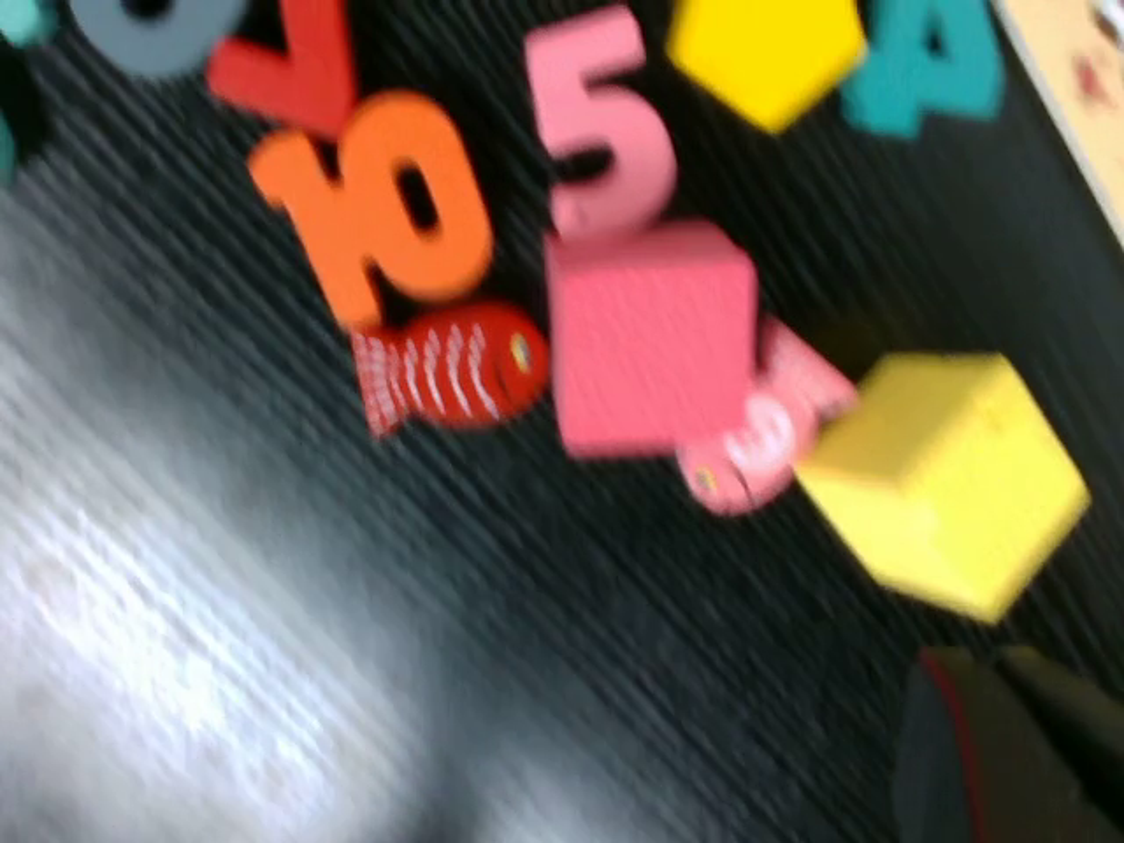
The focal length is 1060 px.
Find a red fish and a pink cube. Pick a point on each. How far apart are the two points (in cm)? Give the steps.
Red fish: at (453, 369), depth: about 21.4 cm
Pink cube: at (654, 339), depth: about 20.2 cm
Gap in the image plane: about 4.0 cm
Depth gap = 21.4 - 20.2 = 1.2 cm
Straight-line distance = sqrt(gap in the image plane^2 + depth gap^2) = sqrt(4.0^2 + 1.2^2) = 4.2 cm
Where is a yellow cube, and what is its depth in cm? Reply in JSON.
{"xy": [949, 483], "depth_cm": 20.1}
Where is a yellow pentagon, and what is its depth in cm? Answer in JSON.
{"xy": [768, 53], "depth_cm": 19.8}
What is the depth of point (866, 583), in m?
0.25
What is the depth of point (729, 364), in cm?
20.6
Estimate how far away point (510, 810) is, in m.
0.26
